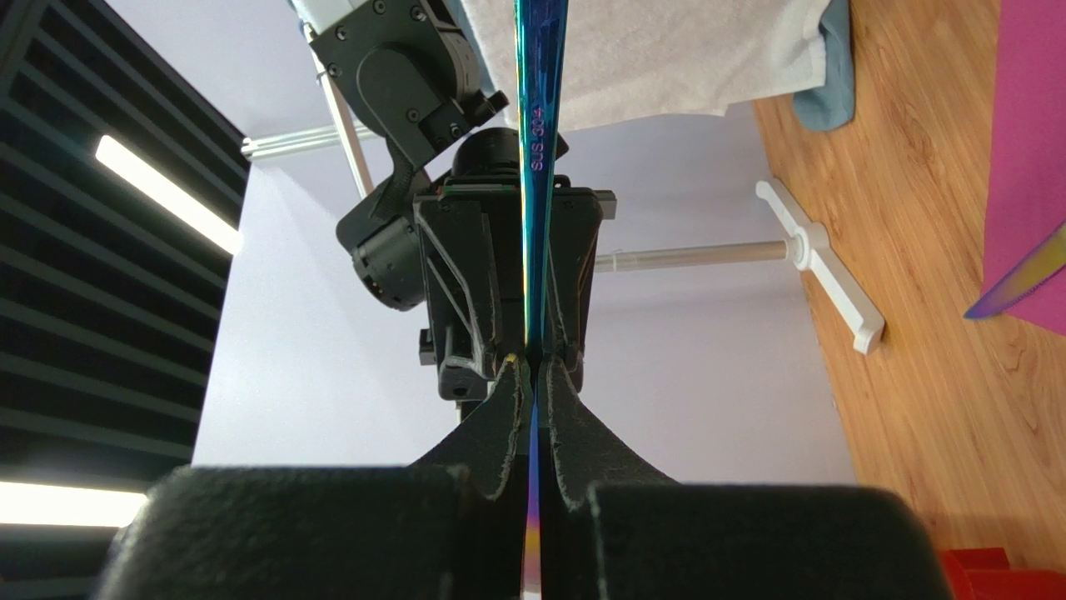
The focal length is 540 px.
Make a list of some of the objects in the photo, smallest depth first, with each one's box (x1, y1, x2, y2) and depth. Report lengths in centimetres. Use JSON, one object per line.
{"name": "iridescent metal knife", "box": [964, 222, 1066, 319], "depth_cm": 32.2}
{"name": "purple sheet", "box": [982, 0, 1066, 335], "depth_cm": 33.0}
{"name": "blue-gray cloth", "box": [793, 0, 855, 131], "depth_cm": 57.6}
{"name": "white towel", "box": [463, 0, 829, 131], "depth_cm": 59.7}
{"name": "white metal rack", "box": [242, 58, 885, 354], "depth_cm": 64.9}
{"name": "ceiling light", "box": [0, 482, 147, 528], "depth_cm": 242.5}
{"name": "ceiling light", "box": [95, 135, 242, 254], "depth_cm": 260.9}

